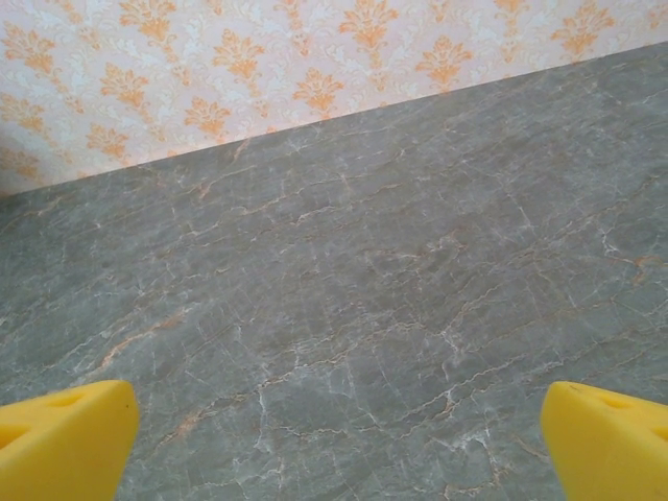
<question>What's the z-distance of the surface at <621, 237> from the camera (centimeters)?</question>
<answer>31.1 centimeters</answer>
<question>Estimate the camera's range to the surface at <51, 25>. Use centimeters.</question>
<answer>41.4 centimeters</answer>
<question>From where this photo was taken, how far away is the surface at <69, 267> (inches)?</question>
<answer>17.8 inches</answer>
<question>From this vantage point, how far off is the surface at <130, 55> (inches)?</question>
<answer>17.3 inches</answer>
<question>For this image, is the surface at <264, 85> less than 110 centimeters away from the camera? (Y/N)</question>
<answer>Y</answer>
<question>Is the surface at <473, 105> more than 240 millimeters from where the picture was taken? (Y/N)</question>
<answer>Y</answer>
